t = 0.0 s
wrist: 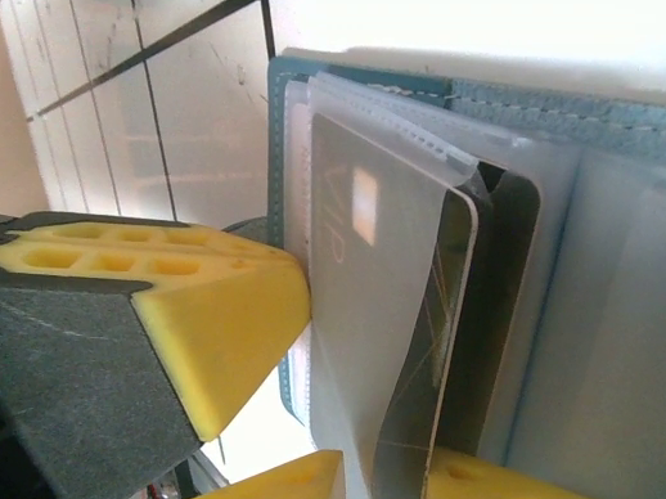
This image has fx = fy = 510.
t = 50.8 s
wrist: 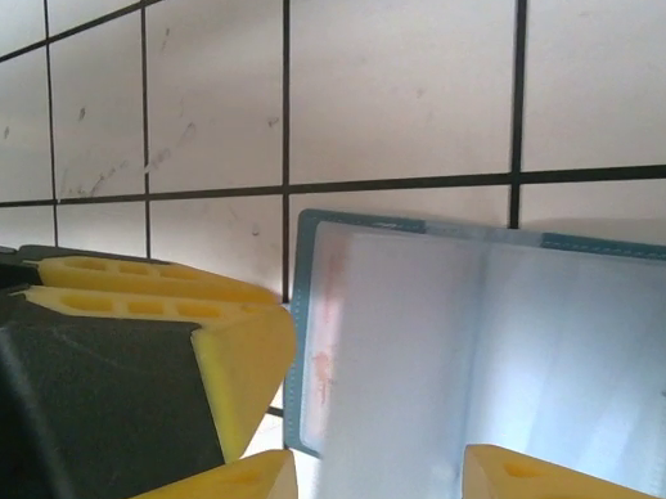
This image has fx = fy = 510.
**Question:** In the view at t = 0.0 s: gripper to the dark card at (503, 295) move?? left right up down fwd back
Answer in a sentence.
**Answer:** I'd say 18 mm right, 38 mm up and 1 mm back.

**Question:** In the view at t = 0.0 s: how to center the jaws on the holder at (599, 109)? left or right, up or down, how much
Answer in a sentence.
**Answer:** That's 27 mm right and 64 mm up.

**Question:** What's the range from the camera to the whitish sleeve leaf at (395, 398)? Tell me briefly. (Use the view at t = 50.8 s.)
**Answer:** Close to 190 mm.

